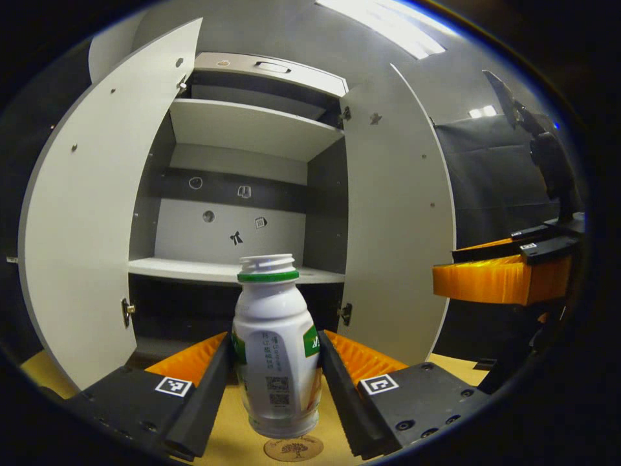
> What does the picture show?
A wide-angle view of a gripper holding a white bottle in front of an open cabinet.
> How far does the camera sit from the bottle @ (275, 343) in cm? Roughly is fine.
9
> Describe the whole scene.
A gripper with orange pads and black-and-white square tags holds a white bottle with green markings above a tan surface. Behind it stands a pale cabinet with its two doors open and a few small stickers on the back panel. Another orange and black gripper is visible at the right, and lights shine on the ceiling.
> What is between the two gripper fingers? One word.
Bottle
> Where along the depth axis is the spot at (126, 349), counting from the camera in cm? Roughly is fine.
20
> Estimate the camera's range to the spot at (402, 107). Measure in cm. Roughly is fine.
34
